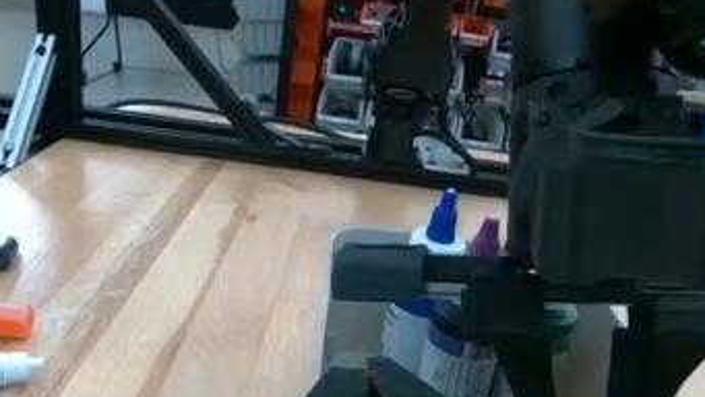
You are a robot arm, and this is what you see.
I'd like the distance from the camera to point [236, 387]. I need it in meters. 0.354 meters.
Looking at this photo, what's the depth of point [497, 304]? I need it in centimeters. 23.8 centimeters.
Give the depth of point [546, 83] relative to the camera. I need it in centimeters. 24.9 centimeters.
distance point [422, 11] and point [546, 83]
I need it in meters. 0.404 meters.
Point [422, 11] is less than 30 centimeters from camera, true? No.
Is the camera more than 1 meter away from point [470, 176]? No.
